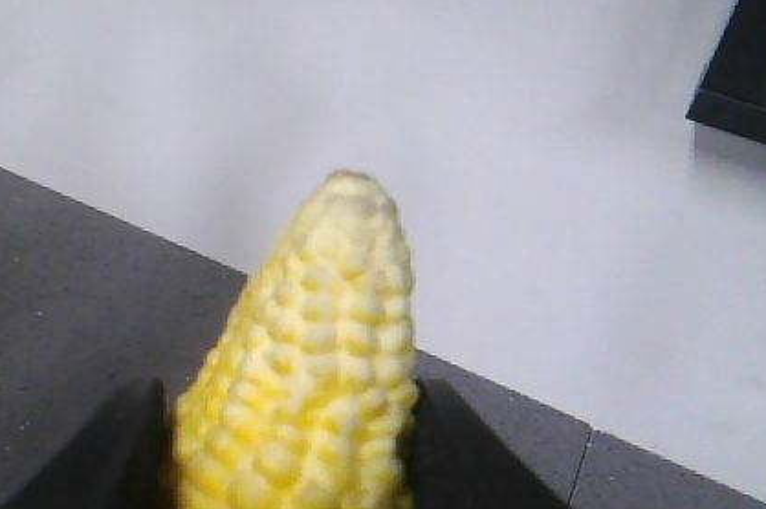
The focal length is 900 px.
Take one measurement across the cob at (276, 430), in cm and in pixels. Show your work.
Real span ≈ 2.9 cm
Opposite edges: (174, 429), (407, 432)
Span in pixels = sqrt((407 - 174)^2 + (432 - 429)^2) = 233 px
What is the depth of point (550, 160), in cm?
67.5
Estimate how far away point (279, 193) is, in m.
0.81
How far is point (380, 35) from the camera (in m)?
0.69
